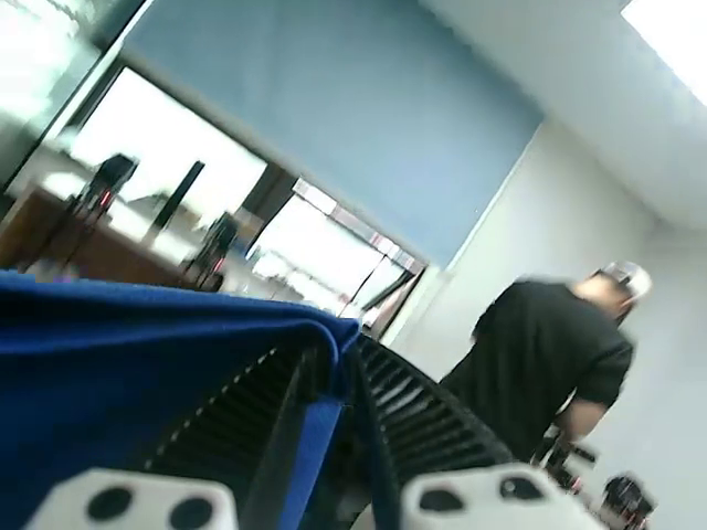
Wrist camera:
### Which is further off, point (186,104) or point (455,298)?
point (455,298)

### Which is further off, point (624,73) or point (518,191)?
point (518,191)

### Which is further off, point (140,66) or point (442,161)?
point (442,161)

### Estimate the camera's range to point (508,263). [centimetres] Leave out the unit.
328

